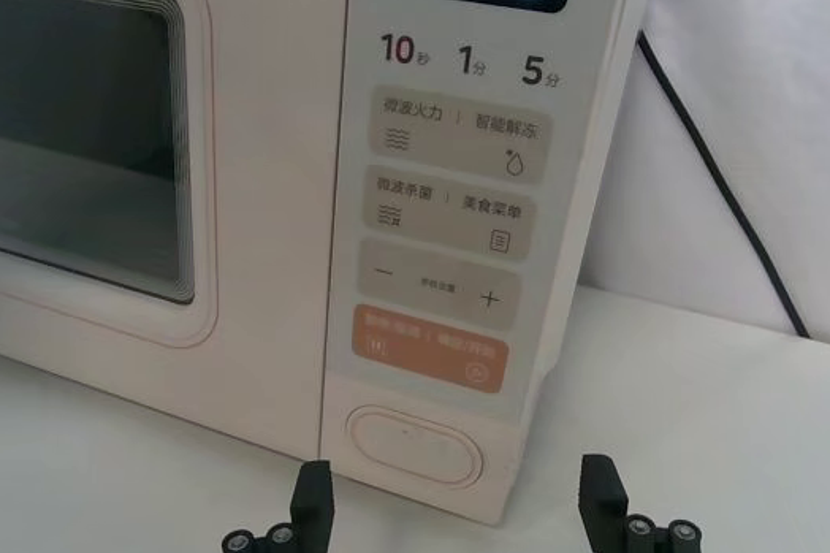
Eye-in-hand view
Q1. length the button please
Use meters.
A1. Measured end to end, the button is approximately 0.056 m.

